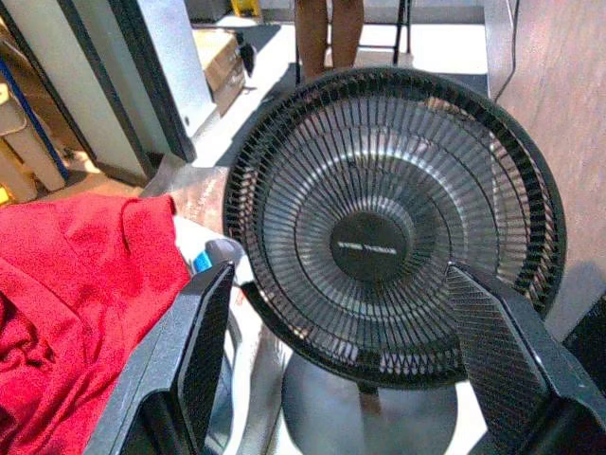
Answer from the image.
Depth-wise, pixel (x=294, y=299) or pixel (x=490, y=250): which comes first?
pixel (x=490, y=250)
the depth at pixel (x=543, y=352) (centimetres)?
roughly 7.3 cm
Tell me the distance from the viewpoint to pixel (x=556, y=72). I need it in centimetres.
roughly 63.5 cm
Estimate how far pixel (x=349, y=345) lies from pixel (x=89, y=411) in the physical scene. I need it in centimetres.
roughly 25.3 cm
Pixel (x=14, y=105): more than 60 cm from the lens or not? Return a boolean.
true
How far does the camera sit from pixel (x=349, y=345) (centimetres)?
roughly 42.6 cm
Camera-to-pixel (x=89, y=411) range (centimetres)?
roughly 29.7 cm
